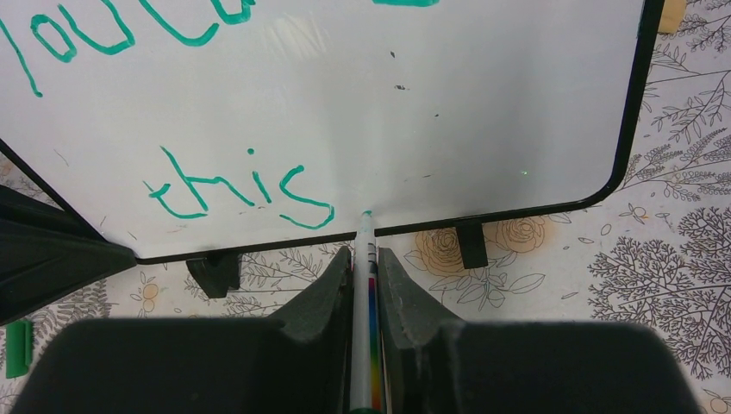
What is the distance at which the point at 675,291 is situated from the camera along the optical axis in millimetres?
189

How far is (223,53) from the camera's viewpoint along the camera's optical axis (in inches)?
5.81

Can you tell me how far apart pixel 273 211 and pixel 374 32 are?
0.11m

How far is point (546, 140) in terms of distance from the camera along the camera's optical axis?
0.512 feet

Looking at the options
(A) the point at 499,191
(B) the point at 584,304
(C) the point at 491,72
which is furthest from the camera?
(B) the point at 584,304

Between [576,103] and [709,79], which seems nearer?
[576,103]

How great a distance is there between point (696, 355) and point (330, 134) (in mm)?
206

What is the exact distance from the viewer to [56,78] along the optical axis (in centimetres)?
16.3

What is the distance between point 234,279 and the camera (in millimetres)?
244

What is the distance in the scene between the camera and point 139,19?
0.467 feet

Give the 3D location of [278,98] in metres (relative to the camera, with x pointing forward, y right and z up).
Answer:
(0.158, -0.039, 0.048)

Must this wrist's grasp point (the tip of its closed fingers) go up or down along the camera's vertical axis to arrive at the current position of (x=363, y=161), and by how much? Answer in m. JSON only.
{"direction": "up", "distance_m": 0.041}

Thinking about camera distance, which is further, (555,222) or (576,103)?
(555,222)

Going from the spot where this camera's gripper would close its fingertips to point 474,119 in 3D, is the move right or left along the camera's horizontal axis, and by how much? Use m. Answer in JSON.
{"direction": "right", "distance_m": 0.044}

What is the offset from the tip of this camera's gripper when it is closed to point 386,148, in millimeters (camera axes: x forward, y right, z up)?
(19, 9, 46)

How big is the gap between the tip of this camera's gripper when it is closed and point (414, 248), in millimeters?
82

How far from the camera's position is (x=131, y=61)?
0.15m

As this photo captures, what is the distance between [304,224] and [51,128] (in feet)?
0.43

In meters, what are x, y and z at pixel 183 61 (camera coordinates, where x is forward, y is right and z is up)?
(0.151, -0.076, 0.061)

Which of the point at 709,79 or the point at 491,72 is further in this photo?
the point at 709,79

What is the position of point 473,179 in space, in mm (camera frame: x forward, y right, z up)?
(174, 49, 15)

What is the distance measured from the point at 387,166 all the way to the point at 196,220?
0.386 feet

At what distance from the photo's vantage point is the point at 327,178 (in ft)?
0.60

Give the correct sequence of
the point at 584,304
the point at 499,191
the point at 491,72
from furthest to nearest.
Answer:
1. the point at 584,304
2. the point at 499,191
3. the point at 491,72

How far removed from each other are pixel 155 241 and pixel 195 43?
0.14 meters

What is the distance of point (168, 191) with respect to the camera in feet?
0.66

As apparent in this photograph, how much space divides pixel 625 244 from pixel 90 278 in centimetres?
31.4
